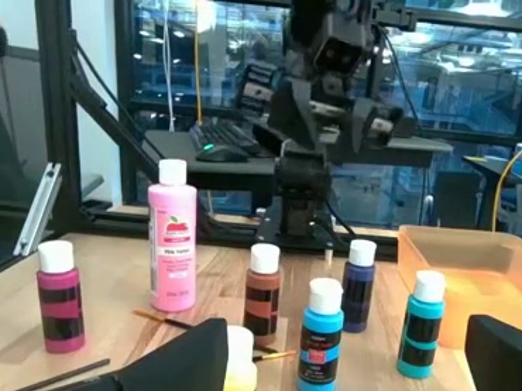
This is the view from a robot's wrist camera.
- Report fingertip-to-small paint bottle at x=426, y=298 range.
[a] 31.8 cm [b] 44.7 cm
- [a] 31.8 cm
- How far into the scene is the tall pink bottle at x=172, y=195, counting from the camera?
[a] 46.8 cm [b] 21.7 cm
- [a] 46.8 cm
- Is the tool tip left of the tall pink bottle at x=172, y=195?
[a] Yes [b] No
- [b] No
